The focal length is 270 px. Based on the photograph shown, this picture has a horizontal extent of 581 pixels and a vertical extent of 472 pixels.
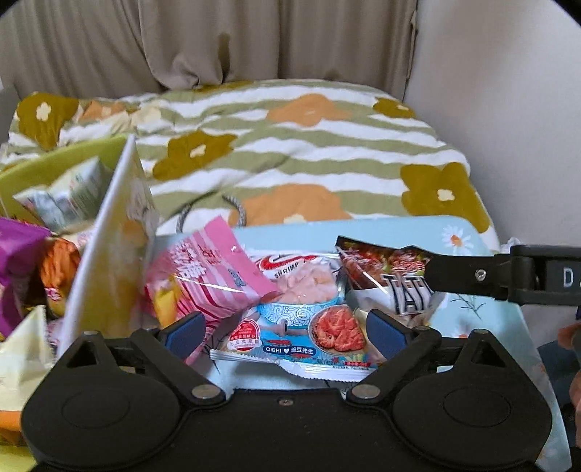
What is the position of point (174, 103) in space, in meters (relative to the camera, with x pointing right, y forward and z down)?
(-0.424, 0.855, -0.564)

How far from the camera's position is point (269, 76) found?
1.10 m

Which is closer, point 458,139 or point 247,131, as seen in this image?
point 247,131

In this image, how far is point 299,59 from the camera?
1059 mm

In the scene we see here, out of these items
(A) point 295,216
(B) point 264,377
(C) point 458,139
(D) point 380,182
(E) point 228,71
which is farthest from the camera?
(E) point 228,71

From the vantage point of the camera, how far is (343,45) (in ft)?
3.21

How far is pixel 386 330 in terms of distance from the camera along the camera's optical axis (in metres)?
0.12

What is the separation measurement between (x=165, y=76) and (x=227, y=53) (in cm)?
28.7

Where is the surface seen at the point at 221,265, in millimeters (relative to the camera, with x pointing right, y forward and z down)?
(-50, 204, 11)

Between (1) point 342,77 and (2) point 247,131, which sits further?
(1) point 342,77

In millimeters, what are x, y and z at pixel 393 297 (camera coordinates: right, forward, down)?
(74, 175, 31)

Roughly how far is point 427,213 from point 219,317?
1.900ft

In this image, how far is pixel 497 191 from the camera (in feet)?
2.33

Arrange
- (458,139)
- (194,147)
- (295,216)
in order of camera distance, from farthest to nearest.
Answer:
(458,139) → (194,147) → (295,216)

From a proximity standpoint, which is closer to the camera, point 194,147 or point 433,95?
point 194,147

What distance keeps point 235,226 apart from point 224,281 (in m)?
0.37

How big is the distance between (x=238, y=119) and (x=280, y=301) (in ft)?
2.56

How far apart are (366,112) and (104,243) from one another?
37.62 inches

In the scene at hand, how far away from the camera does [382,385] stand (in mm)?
63

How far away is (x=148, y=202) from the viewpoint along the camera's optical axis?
26.2 centimetres

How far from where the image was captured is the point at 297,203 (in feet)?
1.94

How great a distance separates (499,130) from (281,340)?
0.98m

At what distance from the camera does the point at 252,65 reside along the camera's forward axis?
3.337ft
